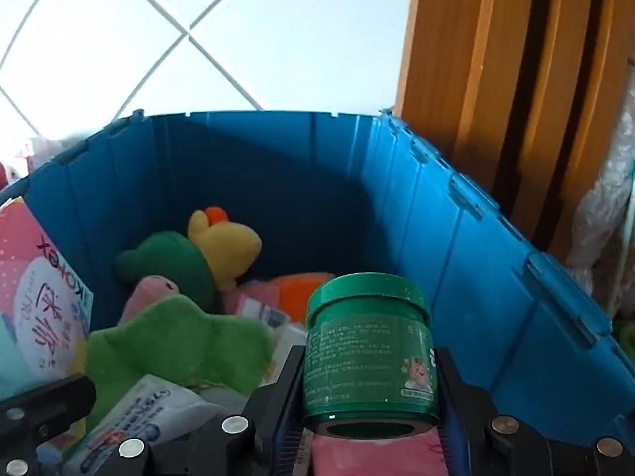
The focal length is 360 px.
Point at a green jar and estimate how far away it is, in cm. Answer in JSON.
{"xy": [370, 362], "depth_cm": 9.1}
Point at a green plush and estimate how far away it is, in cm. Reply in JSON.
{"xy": [166, 255], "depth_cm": 39.0}
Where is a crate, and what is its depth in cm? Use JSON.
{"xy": [337, 194], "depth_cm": 56.9}
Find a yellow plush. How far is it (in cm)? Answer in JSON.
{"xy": [231, 247], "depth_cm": 43.8}
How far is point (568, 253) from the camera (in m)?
0.812
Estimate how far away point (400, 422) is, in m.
0.089
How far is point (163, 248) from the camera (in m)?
0.391
